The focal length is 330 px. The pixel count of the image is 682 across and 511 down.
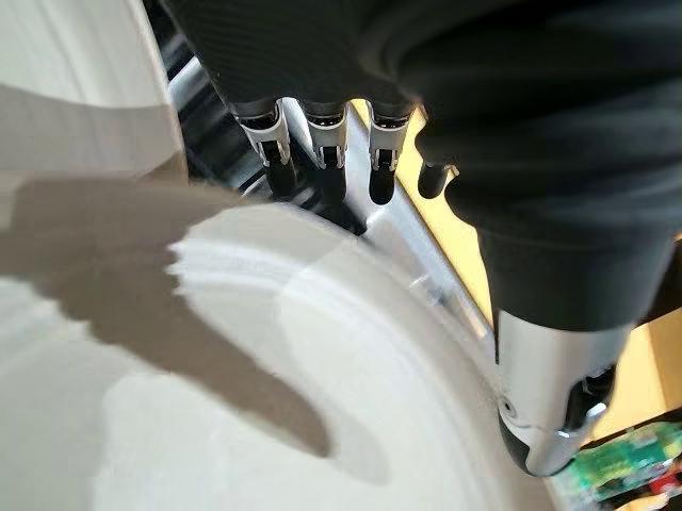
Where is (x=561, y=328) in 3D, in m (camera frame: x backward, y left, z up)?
(-0.065, -0.041, -0.010)

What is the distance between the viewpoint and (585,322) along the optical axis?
0.062 m

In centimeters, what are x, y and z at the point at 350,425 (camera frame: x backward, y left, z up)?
(-12.6, 0.0, -5.7)

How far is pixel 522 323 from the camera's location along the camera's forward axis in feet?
0.227

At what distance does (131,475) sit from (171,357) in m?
0.037

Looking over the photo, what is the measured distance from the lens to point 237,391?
4.84 inches

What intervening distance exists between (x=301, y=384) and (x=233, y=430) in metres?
0.028

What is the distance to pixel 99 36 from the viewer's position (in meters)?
0.140

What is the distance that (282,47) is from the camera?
6.8cm

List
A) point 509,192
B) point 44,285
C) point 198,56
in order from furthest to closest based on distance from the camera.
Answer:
point 44,285 → point 198,56 → point 509,192

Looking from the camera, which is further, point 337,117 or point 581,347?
point 337,117

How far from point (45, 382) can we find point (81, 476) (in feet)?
0.103

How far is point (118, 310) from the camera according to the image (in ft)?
0.387

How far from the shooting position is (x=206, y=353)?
0.123m

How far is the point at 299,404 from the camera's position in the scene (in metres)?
0.126

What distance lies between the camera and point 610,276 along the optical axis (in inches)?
2.21

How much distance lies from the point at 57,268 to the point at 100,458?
0.063 metres

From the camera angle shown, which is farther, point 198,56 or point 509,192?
point 198,56

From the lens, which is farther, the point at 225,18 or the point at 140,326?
the point at 140,326

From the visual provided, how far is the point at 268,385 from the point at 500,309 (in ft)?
0.294

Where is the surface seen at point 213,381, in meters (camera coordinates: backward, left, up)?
(-0.122, 0.049, -0.039)

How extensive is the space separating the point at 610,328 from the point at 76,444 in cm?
14.6

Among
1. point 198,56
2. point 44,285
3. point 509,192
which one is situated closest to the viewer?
point 509,192
